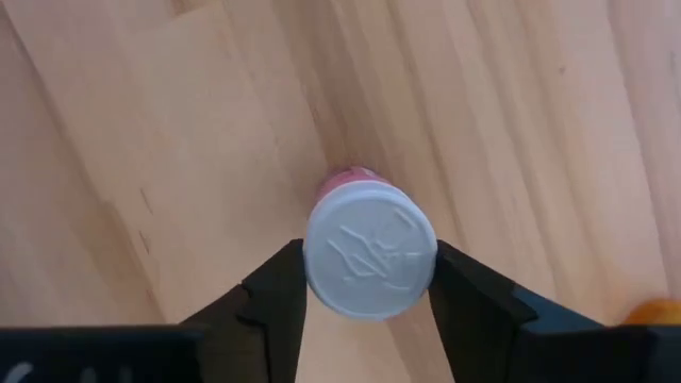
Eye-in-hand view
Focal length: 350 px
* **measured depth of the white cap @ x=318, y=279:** 9.8 cm
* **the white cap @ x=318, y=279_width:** 3.8 cm
